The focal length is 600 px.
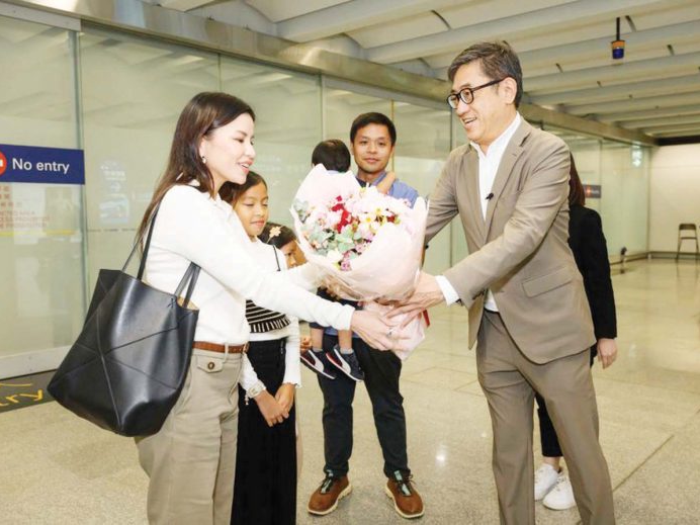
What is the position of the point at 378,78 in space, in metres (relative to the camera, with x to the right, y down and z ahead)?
(0.37, -2.36, 7.73)

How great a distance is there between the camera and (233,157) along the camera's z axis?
63.7 inches

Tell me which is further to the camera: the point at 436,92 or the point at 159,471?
the point at 436,92

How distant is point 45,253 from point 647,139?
15.3 meters

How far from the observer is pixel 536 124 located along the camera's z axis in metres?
11.3

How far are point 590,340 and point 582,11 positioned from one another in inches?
191

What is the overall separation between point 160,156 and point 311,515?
13.8 feet

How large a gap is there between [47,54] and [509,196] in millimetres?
4630

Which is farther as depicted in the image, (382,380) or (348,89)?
(348,89)

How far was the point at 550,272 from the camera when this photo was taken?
2.02 meters

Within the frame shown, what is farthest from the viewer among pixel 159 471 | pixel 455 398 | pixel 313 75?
pixel 313 75

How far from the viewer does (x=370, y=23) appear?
241 inches

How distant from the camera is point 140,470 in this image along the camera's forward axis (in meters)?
3.15

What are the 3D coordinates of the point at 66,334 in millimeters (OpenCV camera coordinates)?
(-2576, 652, 5476)

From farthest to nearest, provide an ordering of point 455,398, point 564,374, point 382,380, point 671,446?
point 455,398 → point 671,446 → point 382,380 → point 564,374

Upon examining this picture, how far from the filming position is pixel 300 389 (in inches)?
181

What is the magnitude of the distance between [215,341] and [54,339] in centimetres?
450

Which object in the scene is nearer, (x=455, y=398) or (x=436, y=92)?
(x=455, y=398)

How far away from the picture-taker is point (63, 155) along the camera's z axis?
5184 millimetres

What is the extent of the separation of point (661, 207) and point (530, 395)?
1682 centimetres

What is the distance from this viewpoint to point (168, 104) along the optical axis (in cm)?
595

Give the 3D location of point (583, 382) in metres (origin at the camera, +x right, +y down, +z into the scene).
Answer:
(0.79, 0.41, 2.03)

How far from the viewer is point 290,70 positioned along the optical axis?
705cm
